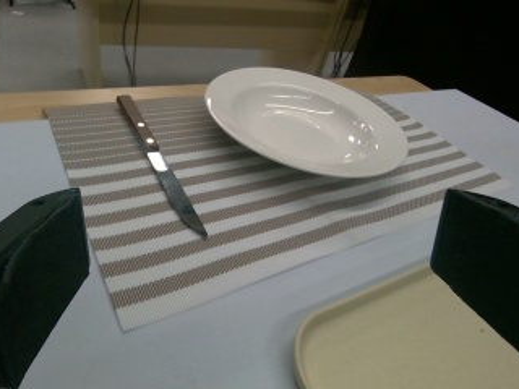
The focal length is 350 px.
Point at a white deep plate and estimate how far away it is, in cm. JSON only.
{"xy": [304, 119], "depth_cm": 41.5}
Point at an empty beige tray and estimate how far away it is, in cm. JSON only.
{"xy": [404, 341], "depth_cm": 22.1}
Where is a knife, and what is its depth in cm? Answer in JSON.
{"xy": [162, 166], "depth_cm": 31.0}
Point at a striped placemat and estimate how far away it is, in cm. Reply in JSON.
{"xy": [260, 219], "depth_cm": 28.5}
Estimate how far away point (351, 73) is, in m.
1.61
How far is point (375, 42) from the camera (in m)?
1.51
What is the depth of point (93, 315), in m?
0.20
